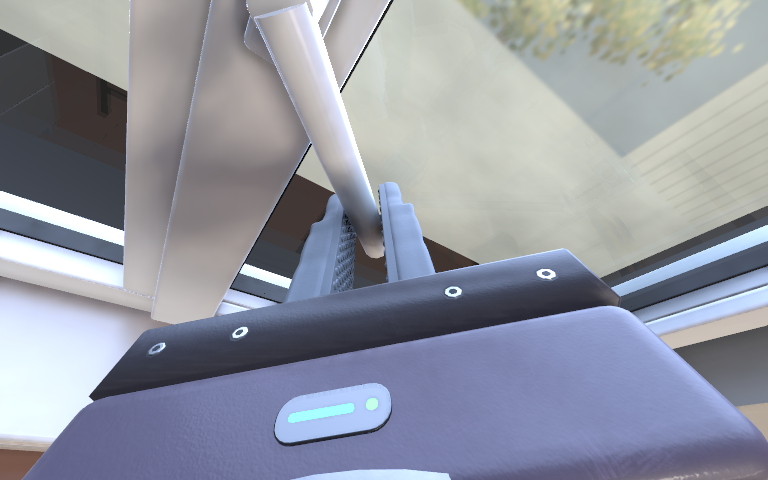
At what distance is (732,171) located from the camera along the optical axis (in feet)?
7.228

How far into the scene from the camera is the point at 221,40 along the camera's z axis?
0.445 ft

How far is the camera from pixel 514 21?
1545mm

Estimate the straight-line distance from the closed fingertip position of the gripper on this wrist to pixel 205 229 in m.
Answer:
0.137

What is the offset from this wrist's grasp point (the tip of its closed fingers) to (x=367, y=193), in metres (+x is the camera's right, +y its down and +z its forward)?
(0.002, -0.001, -0.043)

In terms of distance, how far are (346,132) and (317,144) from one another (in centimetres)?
1.2

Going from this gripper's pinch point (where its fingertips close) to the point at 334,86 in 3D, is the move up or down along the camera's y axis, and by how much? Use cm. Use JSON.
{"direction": "up", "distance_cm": 3.3}

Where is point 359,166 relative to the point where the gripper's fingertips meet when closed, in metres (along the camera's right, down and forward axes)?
(0.000, -0.011, -0.054)

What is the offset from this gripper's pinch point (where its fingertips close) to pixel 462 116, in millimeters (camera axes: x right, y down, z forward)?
(505, -759, 1752)

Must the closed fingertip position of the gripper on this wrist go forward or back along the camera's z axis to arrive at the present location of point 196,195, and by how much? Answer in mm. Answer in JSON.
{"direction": "forward", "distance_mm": 23}

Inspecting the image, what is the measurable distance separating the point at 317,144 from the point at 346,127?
0.013 m

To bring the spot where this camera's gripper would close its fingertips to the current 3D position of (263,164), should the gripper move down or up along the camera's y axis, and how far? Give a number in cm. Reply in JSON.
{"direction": "up", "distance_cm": 2.6}

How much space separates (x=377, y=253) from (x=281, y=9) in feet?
0.381

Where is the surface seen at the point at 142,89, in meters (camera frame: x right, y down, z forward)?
(-0.138, -0.086, 0.175)

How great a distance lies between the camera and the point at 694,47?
1.613m

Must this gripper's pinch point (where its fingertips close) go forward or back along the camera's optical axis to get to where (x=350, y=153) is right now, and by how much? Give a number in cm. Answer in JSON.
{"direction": "back", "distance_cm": 6.2}

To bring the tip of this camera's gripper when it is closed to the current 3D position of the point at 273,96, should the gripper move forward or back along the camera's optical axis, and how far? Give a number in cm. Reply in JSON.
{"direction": "back", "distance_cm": 3.0}

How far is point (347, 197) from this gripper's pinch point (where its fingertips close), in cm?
4.7

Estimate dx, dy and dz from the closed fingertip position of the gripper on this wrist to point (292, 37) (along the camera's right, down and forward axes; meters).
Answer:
(-0.017, -0.039, -0.094)

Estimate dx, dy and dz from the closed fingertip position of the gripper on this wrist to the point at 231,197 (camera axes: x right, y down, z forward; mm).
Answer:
(-93, -9, 24)
